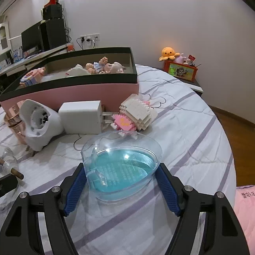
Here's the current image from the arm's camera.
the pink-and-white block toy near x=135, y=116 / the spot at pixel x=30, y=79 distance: 211 millimetres
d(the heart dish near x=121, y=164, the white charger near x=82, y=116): 69 millimetres
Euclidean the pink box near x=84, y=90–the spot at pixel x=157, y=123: 109 millimetres
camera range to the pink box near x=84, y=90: 153 millimetres
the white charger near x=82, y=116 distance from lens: 130 millimetres
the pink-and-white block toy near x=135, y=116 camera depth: 136 millimetres
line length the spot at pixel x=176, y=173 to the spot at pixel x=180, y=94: 161 millimetres
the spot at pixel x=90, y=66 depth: 218 millimetres
